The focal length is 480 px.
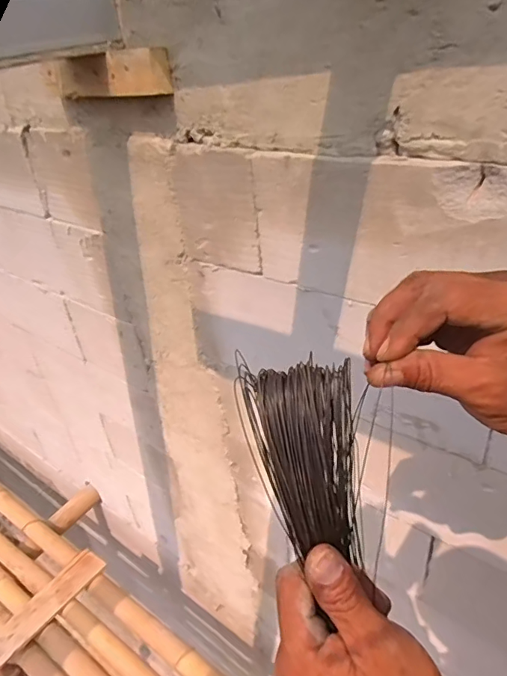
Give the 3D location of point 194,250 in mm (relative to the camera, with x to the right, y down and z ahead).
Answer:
(-94, -140, 759)

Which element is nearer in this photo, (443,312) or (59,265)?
(443,312)

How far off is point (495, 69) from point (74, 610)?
1530mm

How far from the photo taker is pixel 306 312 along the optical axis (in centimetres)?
67.6

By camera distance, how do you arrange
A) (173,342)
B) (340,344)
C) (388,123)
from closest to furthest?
(388,123) → (340,344) → (173,342)

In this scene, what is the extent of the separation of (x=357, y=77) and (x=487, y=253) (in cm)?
22.4

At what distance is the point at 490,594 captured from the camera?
0.744m

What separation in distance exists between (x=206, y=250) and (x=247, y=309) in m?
0.113

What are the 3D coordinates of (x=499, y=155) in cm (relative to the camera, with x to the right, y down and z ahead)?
(22.9, -17.1, 44.5)

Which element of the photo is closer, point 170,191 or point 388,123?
point 388,123

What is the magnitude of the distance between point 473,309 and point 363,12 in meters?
0.384

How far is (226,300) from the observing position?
0.771 metres

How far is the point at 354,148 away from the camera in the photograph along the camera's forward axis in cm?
52.9

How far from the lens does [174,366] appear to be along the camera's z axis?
0.974 metres

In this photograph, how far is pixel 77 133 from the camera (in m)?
0.811

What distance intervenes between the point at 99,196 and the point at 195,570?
1241 mm

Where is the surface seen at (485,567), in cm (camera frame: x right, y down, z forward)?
(35.1, 34.7, 72.0)

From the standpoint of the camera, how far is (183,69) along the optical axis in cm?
62.3

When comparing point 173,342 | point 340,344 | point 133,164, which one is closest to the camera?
point 340,344

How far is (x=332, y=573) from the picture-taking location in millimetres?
241

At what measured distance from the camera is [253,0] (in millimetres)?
522

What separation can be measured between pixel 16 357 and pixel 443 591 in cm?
140.1
